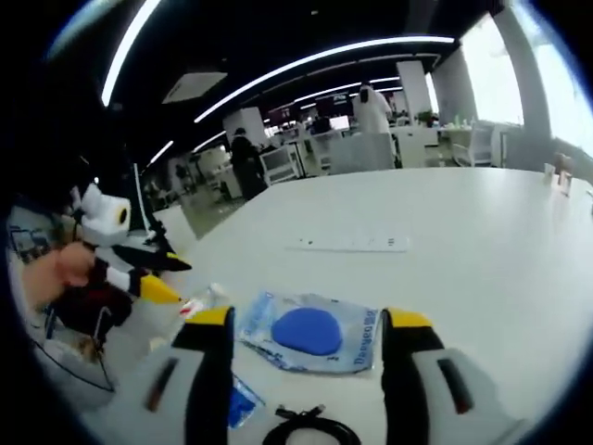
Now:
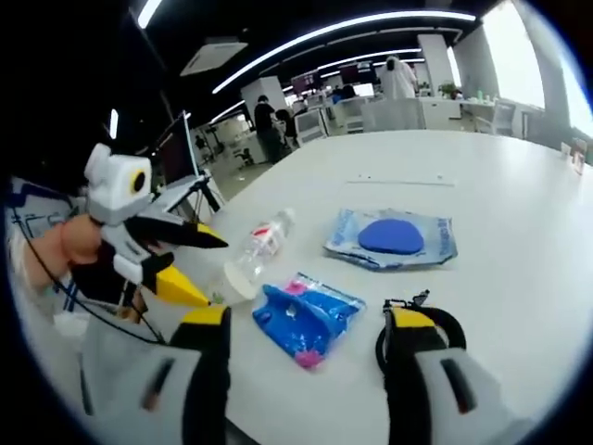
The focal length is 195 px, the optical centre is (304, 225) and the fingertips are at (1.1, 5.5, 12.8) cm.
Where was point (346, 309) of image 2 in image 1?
[246, 403]
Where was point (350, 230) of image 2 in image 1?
[266, 318]
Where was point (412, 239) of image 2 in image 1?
[328, 338]
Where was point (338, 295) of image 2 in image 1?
[242, 388]
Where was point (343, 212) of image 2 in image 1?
[263, 295]
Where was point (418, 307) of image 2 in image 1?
[311, 418]
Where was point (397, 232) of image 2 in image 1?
[314, 327]
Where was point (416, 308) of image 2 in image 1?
[309, 420]
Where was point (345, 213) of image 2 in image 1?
[264, 297]
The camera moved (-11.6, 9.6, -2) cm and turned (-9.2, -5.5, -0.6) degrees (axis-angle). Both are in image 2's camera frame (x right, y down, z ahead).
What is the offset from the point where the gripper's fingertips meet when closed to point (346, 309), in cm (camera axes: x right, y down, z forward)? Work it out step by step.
Match in image 1: (246, 403)
Lens distortion: too large to triangulate
Estimated depth ~ 22.7 cm
Right of the camera ~ 5.3 cm
Down from the camera ~ 10.6 cm
Offset = (right, down, depth) - fingertips = (5.3, 10.6, 22.7) - (1.1, 5.5, 12.8) = (4.2, 5.1, 9.9) cm
Would closing now pinch that exact spot? no
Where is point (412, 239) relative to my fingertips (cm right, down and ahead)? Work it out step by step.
Match in image 1: (328, 338)
Lens distortion: too large to triangulate
Estimated depth ~ 27.5 cm
Right of the camera ~ 17.2 cm
Down from the camera ~ 2.3 cm
Offset = (right, down, depth) - fingertips = (17.2, 2.3, 27.5) - (1.1, 5.5, 12.8) = (16.1, -3.2, 14.7) cm
Would closing now pinch that exact spot? no
